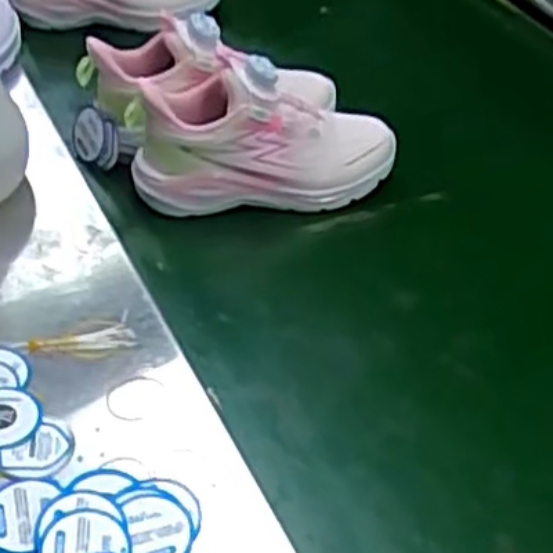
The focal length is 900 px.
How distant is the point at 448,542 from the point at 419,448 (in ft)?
0.230

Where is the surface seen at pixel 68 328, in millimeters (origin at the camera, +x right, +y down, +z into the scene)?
(-139, 35, 595)

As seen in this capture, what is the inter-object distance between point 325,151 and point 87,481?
343 mm

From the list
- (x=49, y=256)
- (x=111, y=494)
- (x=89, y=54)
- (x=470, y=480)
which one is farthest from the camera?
(x=89, y=54)

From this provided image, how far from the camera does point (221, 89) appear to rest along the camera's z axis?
2.276 feet

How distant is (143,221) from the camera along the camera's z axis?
0.737 m

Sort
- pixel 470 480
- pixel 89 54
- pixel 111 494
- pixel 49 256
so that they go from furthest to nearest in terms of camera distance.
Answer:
pixel 89 54 > pixel 49 256 > pixel 470 480 > pixel 111 494

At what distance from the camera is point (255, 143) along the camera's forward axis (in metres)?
0.701

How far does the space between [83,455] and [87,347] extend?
0.084 meters

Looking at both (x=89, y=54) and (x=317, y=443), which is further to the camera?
(x=89, y=54)

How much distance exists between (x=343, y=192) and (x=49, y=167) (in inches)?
9.52

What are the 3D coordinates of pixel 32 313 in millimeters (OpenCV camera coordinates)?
(-165, 25, 603)

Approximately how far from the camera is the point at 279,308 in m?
0.675

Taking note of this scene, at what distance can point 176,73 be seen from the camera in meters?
0.725

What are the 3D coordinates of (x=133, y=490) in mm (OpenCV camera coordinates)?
(-82, 122, 500)

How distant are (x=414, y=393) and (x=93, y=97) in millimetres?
372

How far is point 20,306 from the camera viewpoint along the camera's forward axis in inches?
23.90

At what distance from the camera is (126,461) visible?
0.519 metres

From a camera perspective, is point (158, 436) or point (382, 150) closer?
point (158, 436)

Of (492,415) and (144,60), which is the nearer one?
(492,415)

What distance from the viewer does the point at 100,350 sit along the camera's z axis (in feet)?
1.927

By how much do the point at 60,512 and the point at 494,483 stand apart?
0.881 feet

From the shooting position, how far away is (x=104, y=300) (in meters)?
0.617
